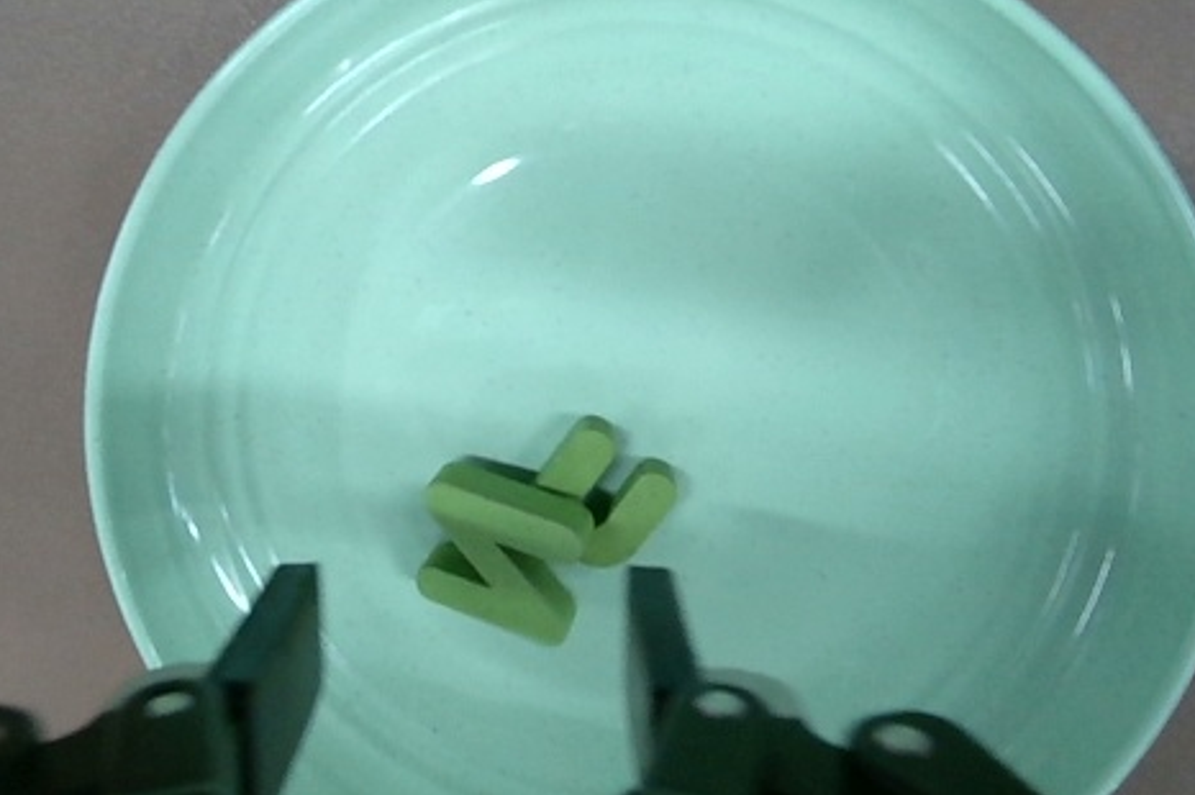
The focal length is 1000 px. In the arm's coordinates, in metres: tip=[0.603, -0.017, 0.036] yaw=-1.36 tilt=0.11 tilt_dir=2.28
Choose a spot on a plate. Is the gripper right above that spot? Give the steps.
Plate: at (709, 165)
Going straight down, the gripper lands at: (493, 577)
Gap right in the picture ≈ 0.040 m
Gap up in the picture ≈ 0.078 m
Picture right, in the arm's axes = (cos(yaw), sin(yaw)) = (cos(-1.36), sin(-1.36)) = (0.209, -0.978)
Picture up, in the arm's axes = (-sin(yaw), cos(yaw)) = (0.978, 0.209)
Move = gap right × picture right + gap up × picture up = 0.040 × (0.209, -0.978) + 0.078 × (0.978, 0.209) = (0.085, -0.023) m
Target = tip + move = (0.603, -0.017) + (0.085, -0.023) = (0.688, -0.040) m
Distance to move = √(0.085² + (-0.023)²) = 0.088 m
Lined up (within 0.02 m)? 0.088 ≥ 0.02, so no
